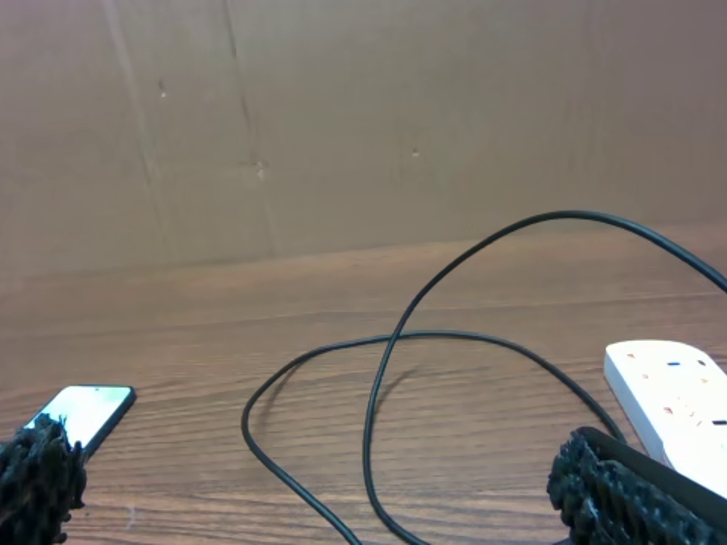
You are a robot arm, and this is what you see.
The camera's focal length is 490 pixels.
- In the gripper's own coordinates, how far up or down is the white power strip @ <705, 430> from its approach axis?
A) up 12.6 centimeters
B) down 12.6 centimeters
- B
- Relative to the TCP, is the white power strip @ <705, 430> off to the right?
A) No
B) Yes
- B
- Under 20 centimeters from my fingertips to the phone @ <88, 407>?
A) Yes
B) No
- B
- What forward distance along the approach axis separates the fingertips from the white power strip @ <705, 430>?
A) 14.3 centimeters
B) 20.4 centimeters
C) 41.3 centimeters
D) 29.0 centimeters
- A
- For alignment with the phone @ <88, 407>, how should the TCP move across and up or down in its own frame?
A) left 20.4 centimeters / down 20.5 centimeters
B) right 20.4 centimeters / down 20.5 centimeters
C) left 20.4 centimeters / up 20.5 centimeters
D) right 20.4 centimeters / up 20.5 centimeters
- A
